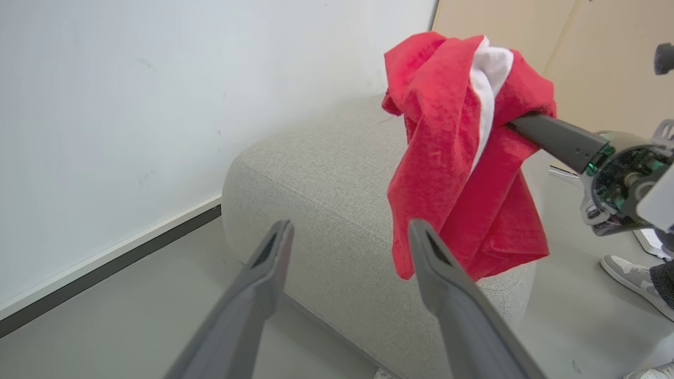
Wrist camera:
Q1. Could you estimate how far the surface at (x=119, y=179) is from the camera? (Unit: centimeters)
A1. 60.8 centimeters

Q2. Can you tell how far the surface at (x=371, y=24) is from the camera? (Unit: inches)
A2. 44.0 inches

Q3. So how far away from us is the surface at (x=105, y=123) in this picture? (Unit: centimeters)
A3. 54.7 centimeters

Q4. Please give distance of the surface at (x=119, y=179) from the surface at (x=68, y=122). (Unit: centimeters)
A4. 14.7 centimeters

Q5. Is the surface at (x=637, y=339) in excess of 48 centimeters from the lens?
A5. Yes

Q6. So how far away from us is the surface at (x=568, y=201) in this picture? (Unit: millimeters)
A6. 1188 millimeters

